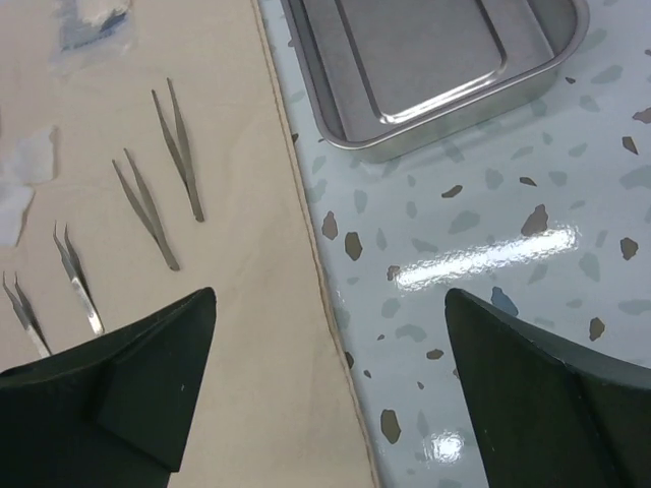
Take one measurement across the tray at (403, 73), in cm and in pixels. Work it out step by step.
Actual size ~ 15.2 cm
Edges: (305, 80), (554, 80)
Size in pixels = 554 - 305 = 249 px
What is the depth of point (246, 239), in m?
0.306
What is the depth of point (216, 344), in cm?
30.1
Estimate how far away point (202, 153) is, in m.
0.333
